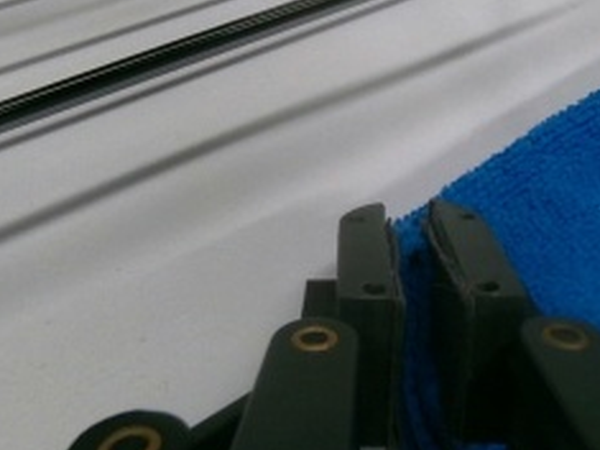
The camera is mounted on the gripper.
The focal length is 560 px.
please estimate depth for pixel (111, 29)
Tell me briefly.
The camera is 0.136 m from pixel (111, 29).
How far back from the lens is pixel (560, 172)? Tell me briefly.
Looks like 0.098 m.
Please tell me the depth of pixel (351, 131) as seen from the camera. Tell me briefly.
Its depth is about 0.128 m.
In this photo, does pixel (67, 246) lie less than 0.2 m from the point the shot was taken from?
yes
